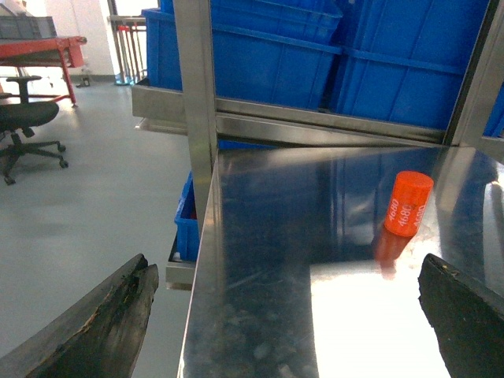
real length of the capacitor? -> I'd put the capacitor at 9.4cm.
For a two-finger grasp, how wide is the capacitor? -> Maybe 4.5cm.
